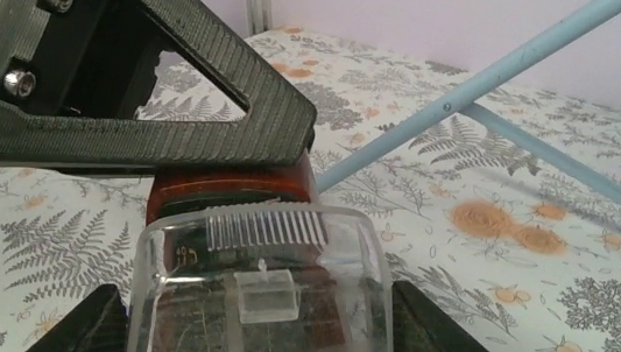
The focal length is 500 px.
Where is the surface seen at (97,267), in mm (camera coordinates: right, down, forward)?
(-161, 69, 365)

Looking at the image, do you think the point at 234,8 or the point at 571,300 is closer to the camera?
the point at 571,300

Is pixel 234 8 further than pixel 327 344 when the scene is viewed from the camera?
Yes

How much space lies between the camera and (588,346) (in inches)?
12.52

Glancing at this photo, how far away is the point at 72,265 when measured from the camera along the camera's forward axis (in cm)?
36.6

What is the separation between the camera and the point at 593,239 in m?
0.394

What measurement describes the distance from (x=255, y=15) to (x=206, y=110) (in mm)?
329

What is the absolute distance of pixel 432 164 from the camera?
0.476 meters

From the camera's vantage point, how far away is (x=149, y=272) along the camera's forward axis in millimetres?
81

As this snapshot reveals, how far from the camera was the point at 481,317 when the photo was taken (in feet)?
1.096

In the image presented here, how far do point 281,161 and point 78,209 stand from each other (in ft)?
1.210

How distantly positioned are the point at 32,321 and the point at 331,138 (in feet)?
1.037

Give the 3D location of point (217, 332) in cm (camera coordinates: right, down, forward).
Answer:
(-1.5, 2.4, 7.8)

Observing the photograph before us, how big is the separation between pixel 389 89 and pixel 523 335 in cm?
35.4

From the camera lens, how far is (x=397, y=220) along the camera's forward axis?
41.2 cm

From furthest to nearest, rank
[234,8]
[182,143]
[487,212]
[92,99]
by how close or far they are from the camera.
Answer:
1. [234,8]
2. [487,212]
3. [92,99]
4. [182,143]

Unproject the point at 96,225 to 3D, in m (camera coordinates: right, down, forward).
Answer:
(-0.180, 0.042, 0.403)

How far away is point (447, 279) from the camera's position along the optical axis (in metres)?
0.361

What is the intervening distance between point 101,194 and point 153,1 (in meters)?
0.373

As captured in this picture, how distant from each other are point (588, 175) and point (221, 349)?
1.026ft

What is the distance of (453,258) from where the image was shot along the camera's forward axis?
0.378m

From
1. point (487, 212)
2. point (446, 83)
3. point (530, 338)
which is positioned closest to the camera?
point (530, 338)

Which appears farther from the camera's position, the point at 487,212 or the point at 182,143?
the point at 487,212
